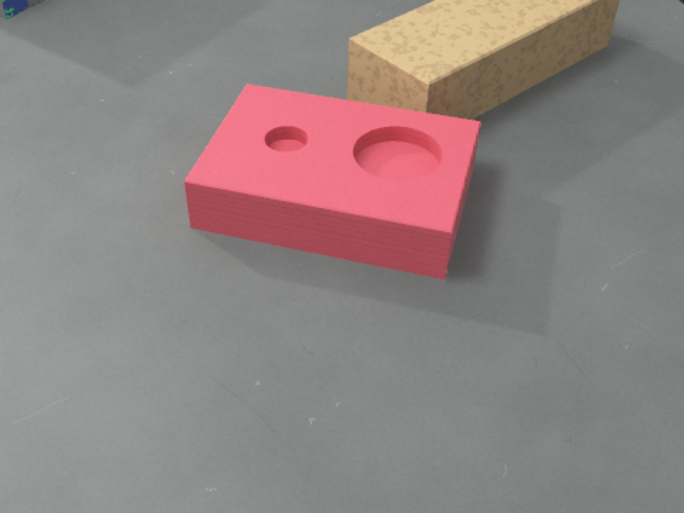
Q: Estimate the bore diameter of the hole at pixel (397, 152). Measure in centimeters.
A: 3.0 centimeters.
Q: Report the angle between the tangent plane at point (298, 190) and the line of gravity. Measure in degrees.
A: 90 degrees.
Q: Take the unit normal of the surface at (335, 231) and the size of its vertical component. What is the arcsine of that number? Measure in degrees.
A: 0 degrees.
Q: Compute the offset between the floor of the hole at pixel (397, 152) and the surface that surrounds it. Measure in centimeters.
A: 0.6 centimeters.
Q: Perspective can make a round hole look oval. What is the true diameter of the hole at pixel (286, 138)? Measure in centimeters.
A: 1.5 centimeters.
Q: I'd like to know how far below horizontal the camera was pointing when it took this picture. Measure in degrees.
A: 44 degrees.
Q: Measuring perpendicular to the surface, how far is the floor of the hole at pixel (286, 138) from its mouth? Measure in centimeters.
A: 0.6 centimeters.
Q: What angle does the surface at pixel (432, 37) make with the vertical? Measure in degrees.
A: 90 degrees.
